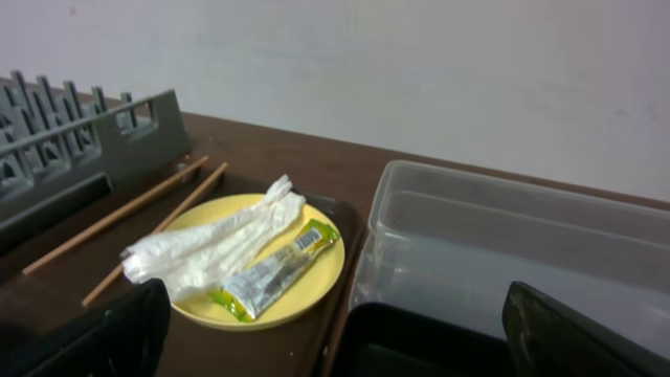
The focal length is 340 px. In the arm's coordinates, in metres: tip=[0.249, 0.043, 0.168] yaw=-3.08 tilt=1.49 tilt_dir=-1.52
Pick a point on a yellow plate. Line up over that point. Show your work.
Yellow plate: at (312, 286)
Spot straight below the gripper: below the image
Offset right in the image ≈ -0.012 m
Offset up in the image ≈ 0.170 m
Image right, in the arm's axes = (cos(yaw), sin(yaw)) = (cos(-3.08), sin(-3.08)) = (-0.998, -0.062)
Image up, in the arm's axes = (-sin(yaw), cos(yaw)) = (0.062, -0.998)
Move = offset right × image right + offset up × image up = -0.012 × (-0.998, -0.062) + 0.170 × (0.062, -0.998) = (0.023, -0.169) m
New position = tip + move = (0.249, 0.043) + (0.023, -0.169) = (0.272, -0.126) m
Distance to move = √(0.023² + (-0.169)²) = 0.171 m
Lined up to begin with (within 0.02 m)? 0.171 ≥ 0.02, so no
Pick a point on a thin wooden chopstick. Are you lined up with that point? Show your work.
Thin wooden chopstick: at (171, 183)
Spot straight below the gripper: below the image
Offset right in the image ≈ -0.203 m
Offset up in the image ≈ 0.317 m
Image right, in the arm's axes = (cos(yaw), sin(yaw)) = (cos(-3.08), sin(-3.08)) = (-0.998, -0.062)
Image up, in the arm's axes = (-sin(yaw), cos(yaw)) = (0.062, -0.998)
Move = offset right × image right + offset up × image up = -0.203 × (-0.998, -0.062) + 0.317 × (0.062, -0.998) = (0.222, -0.304) m
New position = tip + move = (0.249, 0.043) + (0.222, -0.304) = (0.471, -0.261) m
Distance to move = √(0.222² + (-0.304)²) = 0.376 m
Lined up (within 0.02 m)? 0.376 ≥ 0.02, so no
